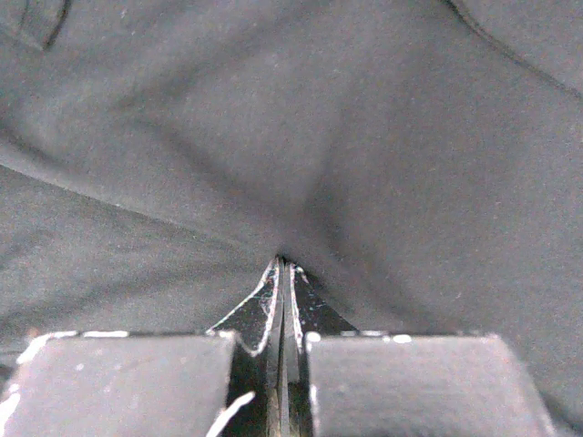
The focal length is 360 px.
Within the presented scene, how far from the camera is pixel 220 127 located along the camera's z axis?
0.139 m

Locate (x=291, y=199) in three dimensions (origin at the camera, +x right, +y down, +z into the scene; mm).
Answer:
(1, -8, 148)

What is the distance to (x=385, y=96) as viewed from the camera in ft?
0.442

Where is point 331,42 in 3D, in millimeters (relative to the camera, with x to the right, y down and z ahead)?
(15, -65, 129)

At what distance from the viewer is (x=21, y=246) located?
15.6cm

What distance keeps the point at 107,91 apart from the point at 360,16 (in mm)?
98

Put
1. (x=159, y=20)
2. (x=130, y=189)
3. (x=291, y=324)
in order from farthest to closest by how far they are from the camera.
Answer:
(x=130, y=189) > (x=159, y=20) > (x=291, y=324)

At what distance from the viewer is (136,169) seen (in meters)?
0.148

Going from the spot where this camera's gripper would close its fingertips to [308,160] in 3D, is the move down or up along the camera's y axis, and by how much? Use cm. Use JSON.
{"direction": "up", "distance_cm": 4.4}

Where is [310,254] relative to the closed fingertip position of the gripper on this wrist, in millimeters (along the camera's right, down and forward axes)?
(11, -5, 6)

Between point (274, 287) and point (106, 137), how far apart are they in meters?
0.094

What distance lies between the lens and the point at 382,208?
148 millimetres

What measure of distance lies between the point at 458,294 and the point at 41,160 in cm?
18.7

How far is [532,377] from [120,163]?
216mm

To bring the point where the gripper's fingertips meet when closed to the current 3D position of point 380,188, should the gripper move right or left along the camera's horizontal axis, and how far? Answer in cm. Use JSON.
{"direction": "right", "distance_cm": 3.9}

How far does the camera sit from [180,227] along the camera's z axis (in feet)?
0.516

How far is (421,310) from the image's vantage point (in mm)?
161

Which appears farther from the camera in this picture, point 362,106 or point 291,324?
point 362,106

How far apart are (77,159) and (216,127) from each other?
60mm

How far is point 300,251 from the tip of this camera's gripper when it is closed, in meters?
0.011

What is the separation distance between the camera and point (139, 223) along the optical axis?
6.22 inches

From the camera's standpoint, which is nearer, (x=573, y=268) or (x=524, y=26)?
(x=524, y=26)

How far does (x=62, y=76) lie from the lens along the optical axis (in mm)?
133

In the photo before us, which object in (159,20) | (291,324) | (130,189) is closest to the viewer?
(291,324)

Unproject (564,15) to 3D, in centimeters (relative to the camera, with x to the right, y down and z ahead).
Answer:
(9.9, -7.4, 12.8)

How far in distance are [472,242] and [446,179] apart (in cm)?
3.1

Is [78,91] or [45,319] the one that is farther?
[45,319]
